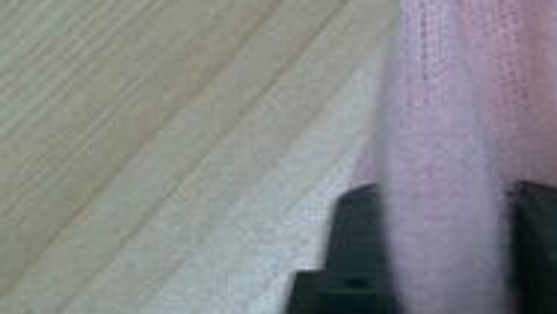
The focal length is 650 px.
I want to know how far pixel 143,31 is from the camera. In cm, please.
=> 14.1cm
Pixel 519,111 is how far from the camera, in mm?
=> 99mm
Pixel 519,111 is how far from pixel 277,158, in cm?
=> 4.9cm
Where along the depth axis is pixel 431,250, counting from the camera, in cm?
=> 8.5cm
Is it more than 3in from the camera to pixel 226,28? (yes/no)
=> Yes
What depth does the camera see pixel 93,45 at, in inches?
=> 5.6in
